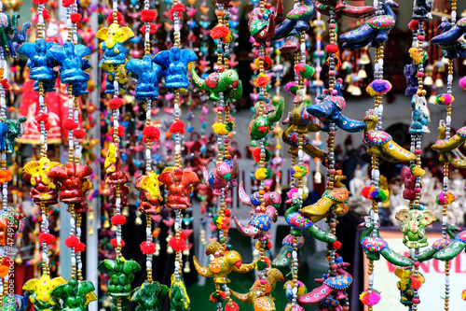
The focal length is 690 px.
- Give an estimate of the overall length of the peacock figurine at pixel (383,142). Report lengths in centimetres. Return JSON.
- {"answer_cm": 6.9}
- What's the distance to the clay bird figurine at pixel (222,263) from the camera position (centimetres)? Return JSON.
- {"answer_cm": 82.5}
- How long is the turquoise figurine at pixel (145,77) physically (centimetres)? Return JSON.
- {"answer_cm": 5.2}
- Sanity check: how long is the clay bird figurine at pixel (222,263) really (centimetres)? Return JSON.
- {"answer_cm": 7.3}
